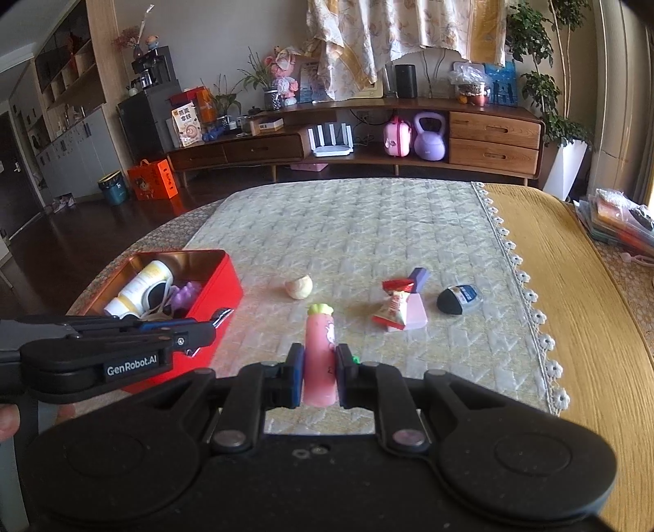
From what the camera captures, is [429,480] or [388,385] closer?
[429,480]

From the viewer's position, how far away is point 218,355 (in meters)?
0.312

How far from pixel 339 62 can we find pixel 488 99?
2.856 ft

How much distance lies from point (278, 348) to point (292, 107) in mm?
1782

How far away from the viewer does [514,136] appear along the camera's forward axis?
1.186m

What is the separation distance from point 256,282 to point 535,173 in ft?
5.229

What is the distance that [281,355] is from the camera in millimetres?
303

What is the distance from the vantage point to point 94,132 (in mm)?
2104

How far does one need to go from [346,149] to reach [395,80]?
1.754 feet

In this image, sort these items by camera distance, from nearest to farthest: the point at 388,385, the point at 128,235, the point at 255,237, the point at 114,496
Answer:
the point at 114,496
the point at 388,385
the point at 255,237
the point at 128,235

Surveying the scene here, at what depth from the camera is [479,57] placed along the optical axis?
1.145 meters

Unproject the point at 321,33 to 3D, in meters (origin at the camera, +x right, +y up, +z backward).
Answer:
(-0.001, 1.373, -1.291)

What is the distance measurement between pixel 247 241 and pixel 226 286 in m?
0.158

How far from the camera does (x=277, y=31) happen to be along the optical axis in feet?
4.822

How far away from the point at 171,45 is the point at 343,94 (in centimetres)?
155.9

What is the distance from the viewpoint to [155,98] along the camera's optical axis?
1778mm

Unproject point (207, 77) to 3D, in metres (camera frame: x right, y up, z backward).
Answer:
(-0.871, 1.548, -1.838)

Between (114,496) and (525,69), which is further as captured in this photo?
(525,69)

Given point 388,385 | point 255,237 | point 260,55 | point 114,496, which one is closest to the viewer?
point 114,496

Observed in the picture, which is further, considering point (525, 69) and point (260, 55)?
point (260, 55)

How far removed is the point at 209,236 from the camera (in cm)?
51.8

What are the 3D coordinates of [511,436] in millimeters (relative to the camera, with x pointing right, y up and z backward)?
(41, -34, -50)

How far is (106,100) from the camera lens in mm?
1892
